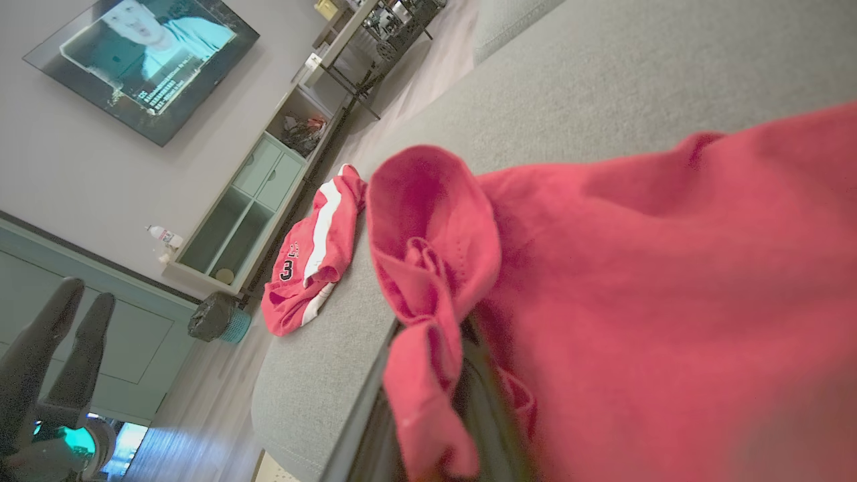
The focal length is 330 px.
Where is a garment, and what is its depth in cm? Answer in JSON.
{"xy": [313, 260], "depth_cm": 36.0}
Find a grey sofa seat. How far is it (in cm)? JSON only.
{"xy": [626, 72], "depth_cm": 18.8}
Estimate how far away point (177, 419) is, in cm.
200.5
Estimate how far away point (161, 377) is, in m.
2.504
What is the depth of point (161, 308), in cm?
252.0
